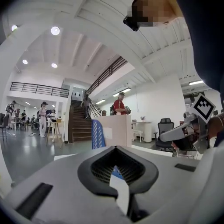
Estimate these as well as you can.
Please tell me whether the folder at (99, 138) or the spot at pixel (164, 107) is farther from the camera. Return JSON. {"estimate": "spot at pixel (164, 107)"}
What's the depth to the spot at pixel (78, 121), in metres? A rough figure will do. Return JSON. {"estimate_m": 3.33}
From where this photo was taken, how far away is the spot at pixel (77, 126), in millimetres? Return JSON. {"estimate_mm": 2958}
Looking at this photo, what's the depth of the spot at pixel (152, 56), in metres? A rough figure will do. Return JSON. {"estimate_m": 1.31}
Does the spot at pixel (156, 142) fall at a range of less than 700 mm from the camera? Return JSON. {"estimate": false}
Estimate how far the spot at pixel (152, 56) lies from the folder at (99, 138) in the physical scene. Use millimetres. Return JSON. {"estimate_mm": 2279}
